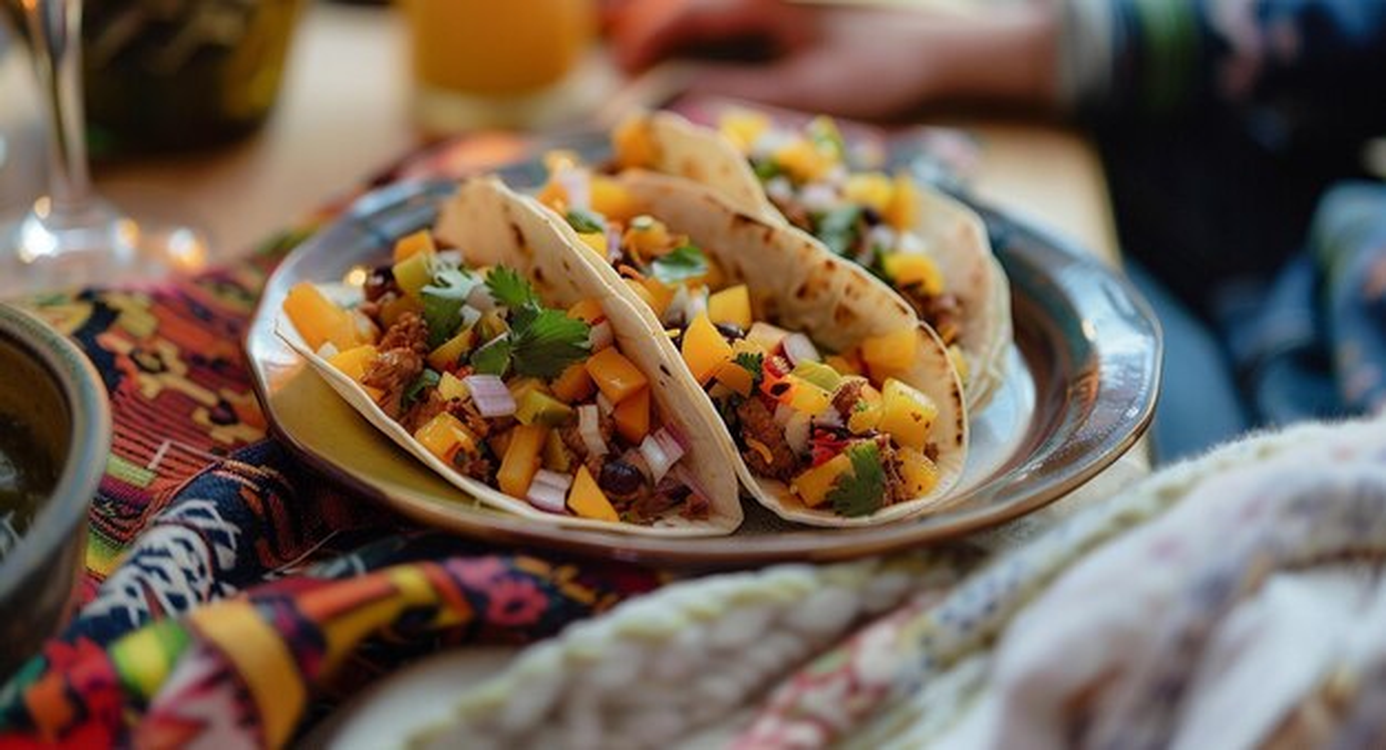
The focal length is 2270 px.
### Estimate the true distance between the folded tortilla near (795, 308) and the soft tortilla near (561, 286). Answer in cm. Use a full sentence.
Measured in 3D, the distance from the folded tortilla near (795, 308) to the soft tortilla near (561, 286) is 7.4 centimetres.

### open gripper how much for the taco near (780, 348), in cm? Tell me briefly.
The taco near (780, 348) is approximately 5.5 centimetres in width.

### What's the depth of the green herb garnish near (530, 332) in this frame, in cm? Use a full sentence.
From where the picture was taken, the green herb garnish near (530, 332) is about 57.8 centimetres away.

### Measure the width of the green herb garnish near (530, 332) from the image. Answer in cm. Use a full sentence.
The breadth of the green herb garnish near (530, 332) is about 2.8 centimetres.

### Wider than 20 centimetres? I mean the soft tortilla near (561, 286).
no

